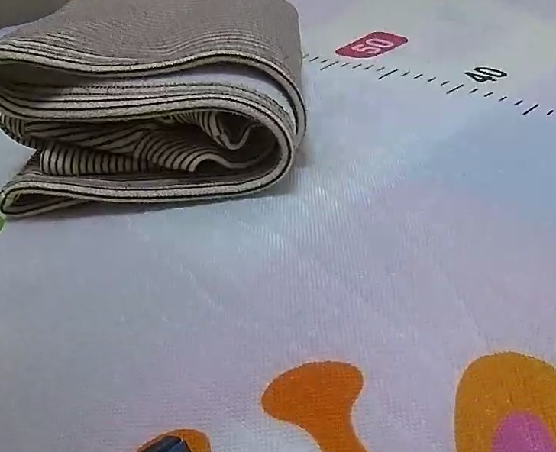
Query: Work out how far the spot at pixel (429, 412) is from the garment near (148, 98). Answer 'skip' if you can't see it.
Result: 15.0 centimetres
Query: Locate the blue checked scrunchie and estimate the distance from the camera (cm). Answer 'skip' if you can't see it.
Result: skip
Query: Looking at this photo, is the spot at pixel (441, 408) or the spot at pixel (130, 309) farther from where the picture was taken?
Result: The spot at pixel (130, 309)
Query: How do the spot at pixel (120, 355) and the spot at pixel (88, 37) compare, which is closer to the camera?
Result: The spot at pixel (120, 355)
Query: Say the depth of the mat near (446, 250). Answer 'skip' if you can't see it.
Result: 19.7 centimetres
